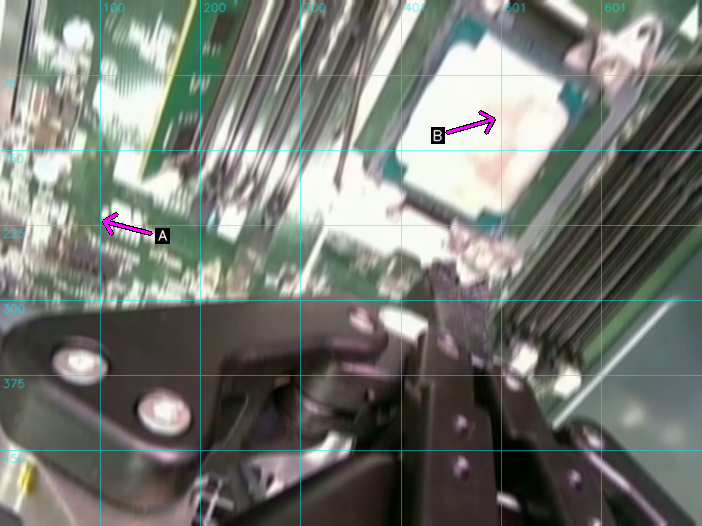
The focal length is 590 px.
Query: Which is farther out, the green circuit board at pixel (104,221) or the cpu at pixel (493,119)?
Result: The green circuit board.
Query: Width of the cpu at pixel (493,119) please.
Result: ~44 millimeters.
